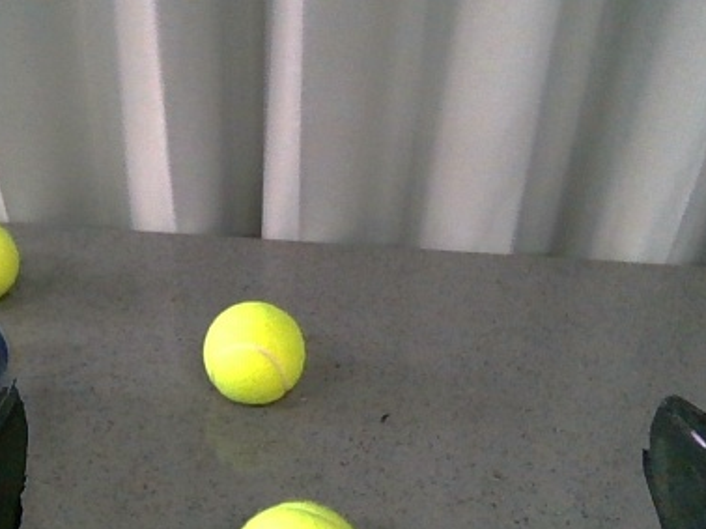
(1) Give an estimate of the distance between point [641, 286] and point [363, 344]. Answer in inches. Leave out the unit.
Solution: 10.7
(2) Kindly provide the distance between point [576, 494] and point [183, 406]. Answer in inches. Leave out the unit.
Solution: 9.9
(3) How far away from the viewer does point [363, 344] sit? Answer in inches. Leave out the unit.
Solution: 22.5
